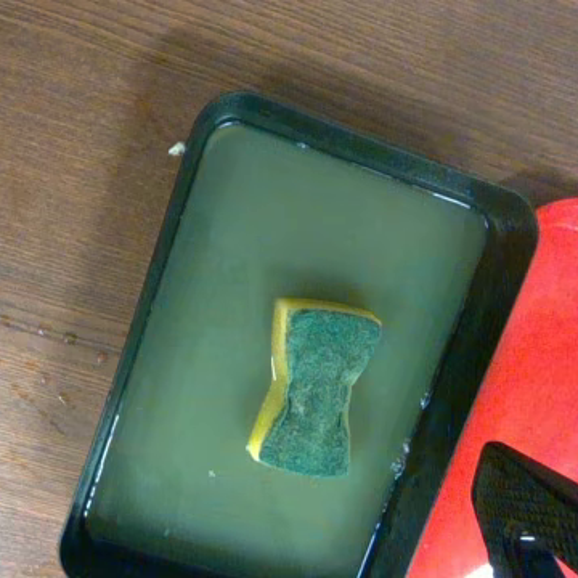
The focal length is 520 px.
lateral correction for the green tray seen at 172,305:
left
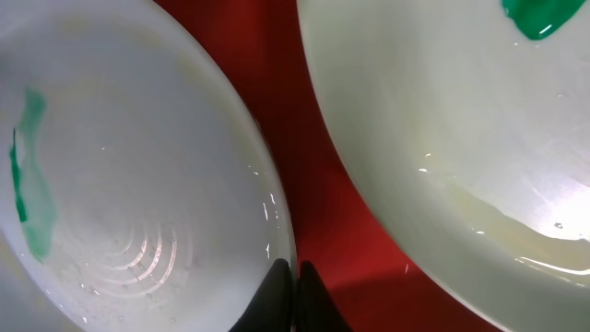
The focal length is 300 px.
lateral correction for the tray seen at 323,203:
right
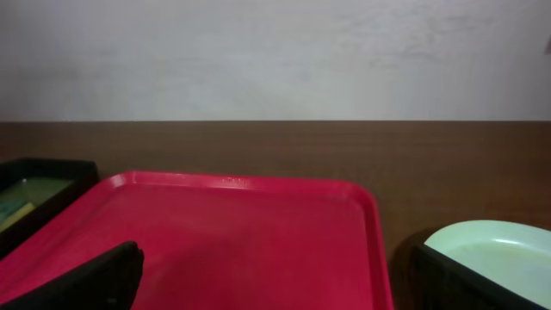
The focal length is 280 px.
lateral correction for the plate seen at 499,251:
right
